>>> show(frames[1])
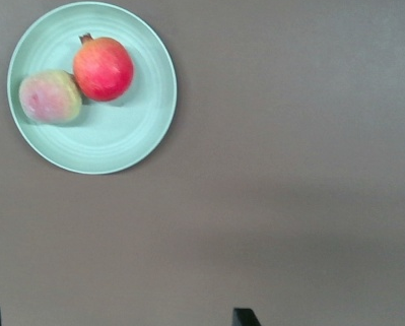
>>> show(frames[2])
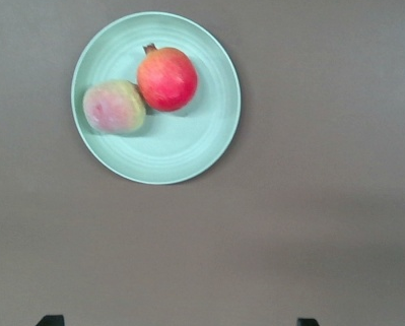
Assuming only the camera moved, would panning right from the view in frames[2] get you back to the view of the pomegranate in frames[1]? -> yes
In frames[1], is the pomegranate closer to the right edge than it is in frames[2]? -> no
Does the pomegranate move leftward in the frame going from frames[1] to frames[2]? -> no
